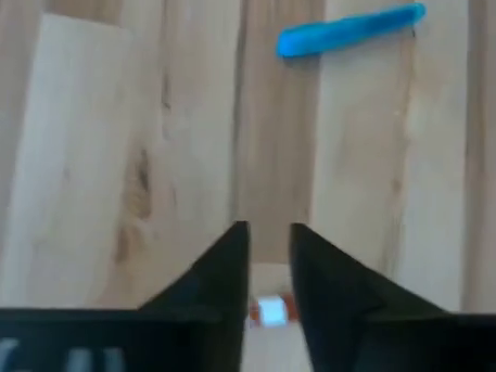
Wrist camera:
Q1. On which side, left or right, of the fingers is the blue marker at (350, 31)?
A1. right

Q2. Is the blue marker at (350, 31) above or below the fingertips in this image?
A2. above

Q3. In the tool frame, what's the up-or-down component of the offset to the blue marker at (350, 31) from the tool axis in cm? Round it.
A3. 7 cm up

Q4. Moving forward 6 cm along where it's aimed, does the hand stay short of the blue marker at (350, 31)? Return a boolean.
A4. true

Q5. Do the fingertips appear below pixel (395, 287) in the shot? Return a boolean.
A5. false

